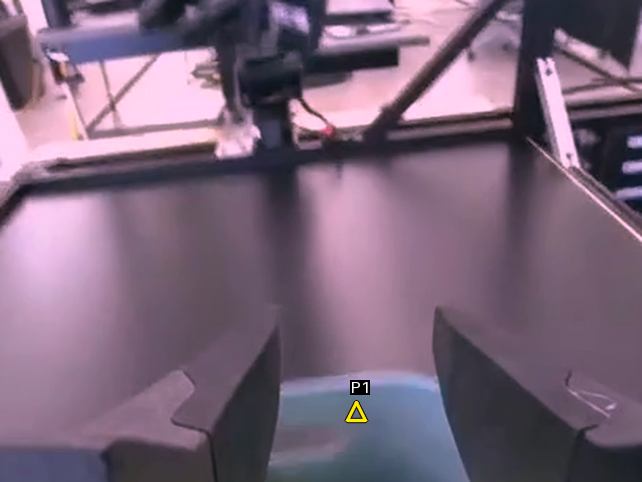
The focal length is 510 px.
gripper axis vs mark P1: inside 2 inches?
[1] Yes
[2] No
[2] No
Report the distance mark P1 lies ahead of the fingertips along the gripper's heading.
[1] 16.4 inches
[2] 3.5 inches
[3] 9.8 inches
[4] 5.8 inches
[2] 3.5 inches
